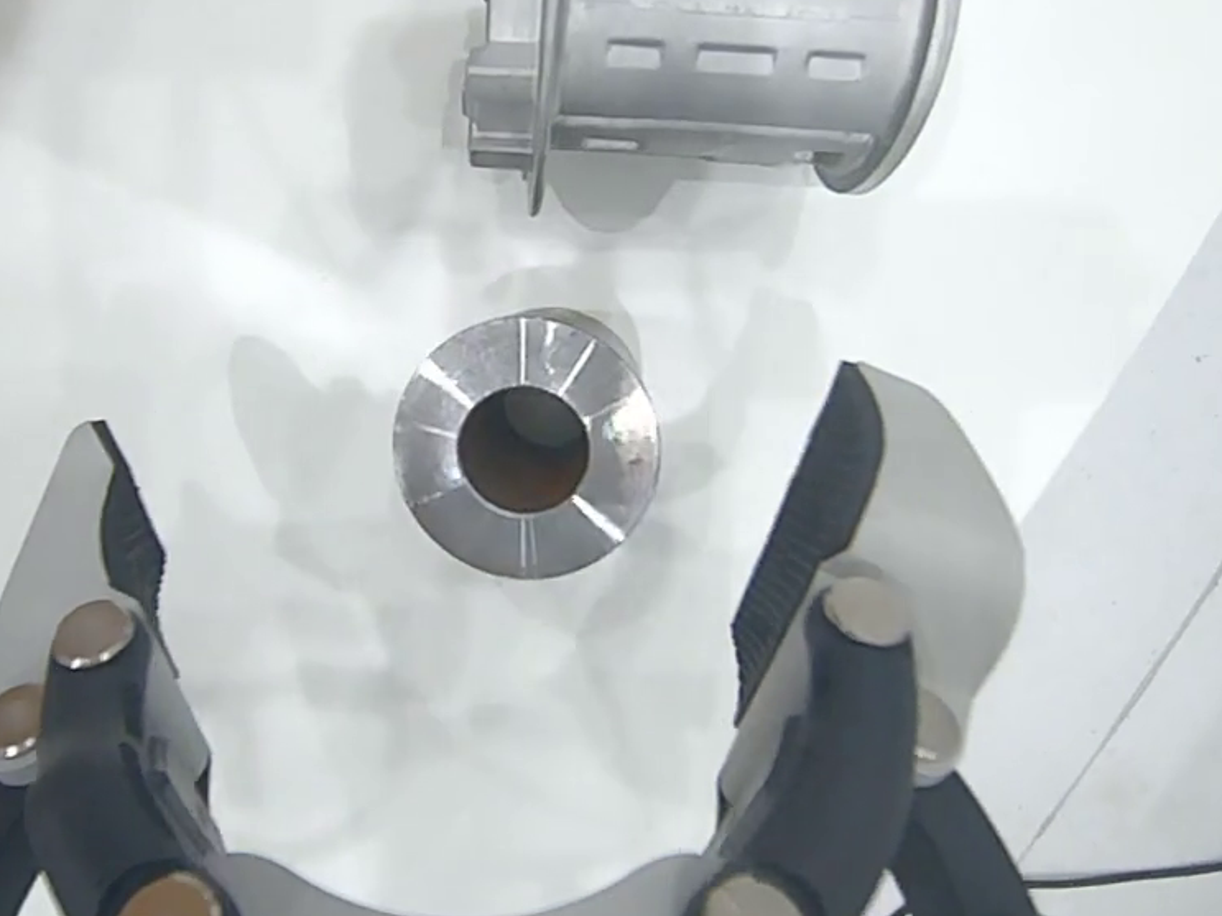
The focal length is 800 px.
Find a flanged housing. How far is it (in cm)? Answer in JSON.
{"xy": [721, 35], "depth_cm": 10.3}
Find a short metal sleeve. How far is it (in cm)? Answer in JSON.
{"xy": [528, 466], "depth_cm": 12.1}
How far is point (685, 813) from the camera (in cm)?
17.8
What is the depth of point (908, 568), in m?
0.083
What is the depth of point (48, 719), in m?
0.075
